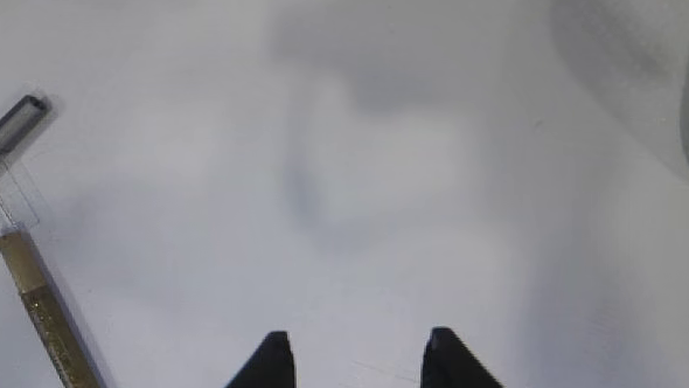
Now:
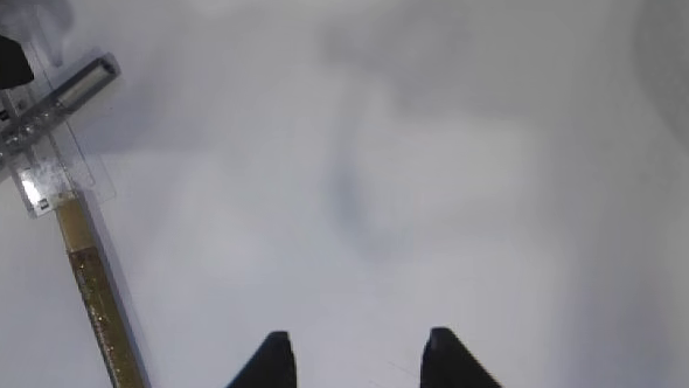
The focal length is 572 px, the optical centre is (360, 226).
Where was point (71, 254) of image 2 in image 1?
[23, 295]
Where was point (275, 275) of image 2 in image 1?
[232, 290]
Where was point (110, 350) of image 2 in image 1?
[75, 386]
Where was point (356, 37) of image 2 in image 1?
[283, 46]
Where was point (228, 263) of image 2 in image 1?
[184, 285]
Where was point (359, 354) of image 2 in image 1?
[325, 358]
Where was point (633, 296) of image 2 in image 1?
[583, 267]
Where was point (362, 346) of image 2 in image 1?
[328, 350]
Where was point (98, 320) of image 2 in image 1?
[59, 358]
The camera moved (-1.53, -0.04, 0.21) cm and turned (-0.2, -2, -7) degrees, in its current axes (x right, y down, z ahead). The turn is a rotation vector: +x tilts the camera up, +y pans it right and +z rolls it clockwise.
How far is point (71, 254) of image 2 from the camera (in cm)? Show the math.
In image 1: (23, 295)
Lens distortion: small
Without the rotation = (23, 295) rotated by (0.2, 2, 7) degrees = (44, 252)
Disparity in x = 44 - 71 = -27 px
Pixels from centre = 44 - 360 = -316 px
Depth = (focal length * move right - pixels from centre * move ahead) / disparity = (572 * (-1.53) - (-316) * 0.21) / (-27) = (-875.16 - (-66.36)) / (-27) = -808.8 / (-27) = 30.0 cm
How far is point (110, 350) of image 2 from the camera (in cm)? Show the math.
In image 1: (75, 386)
Lens distortion: small
Without the rotation = (75, 386) rotated by (0.2, 2, 7) degrees = (83, 347)
Disparity in x = 83 - 110 = -27 px
Pixels from centre = 83 - 360 = -277 px
Depth = (focal length * move right - pixels from centre * move ahead) / disparity = (572 * (-1.53) - (-277) * 0.21) / (-27) = (-875.16 - (-58.17)) / (-27) = -816.99 / (-27) = 30.3 cm
